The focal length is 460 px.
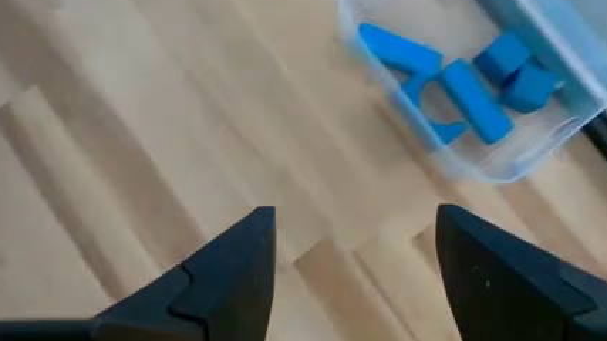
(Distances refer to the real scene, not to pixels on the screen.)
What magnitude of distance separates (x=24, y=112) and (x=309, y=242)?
0.261 metres

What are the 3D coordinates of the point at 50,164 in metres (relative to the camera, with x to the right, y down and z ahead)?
(-0.209, -0.006, 0.386)

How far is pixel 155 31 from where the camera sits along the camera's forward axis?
40.1cm

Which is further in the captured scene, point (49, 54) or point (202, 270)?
point (49, 54)

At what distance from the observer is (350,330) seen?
0.379 metres

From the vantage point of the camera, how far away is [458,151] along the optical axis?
39.9 cm

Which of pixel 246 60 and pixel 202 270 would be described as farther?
pixel 246 60

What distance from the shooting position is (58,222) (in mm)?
381

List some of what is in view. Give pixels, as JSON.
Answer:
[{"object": "clear tray", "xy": [479, 73]}]

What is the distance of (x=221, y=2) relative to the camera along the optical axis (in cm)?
40.6

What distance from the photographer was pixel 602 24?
4.687 ft

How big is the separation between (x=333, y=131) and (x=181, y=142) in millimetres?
129

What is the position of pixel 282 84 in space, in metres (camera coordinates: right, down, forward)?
(-0.018, -0.075, 0.400)

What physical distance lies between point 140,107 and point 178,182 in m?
0.073

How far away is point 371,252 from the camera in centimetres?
38.7

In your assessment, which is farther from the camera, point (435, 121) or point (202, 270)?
point (435, 121)

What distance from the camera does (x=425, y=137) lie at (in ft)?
1.305

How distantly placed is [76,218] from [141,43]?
15.6cm
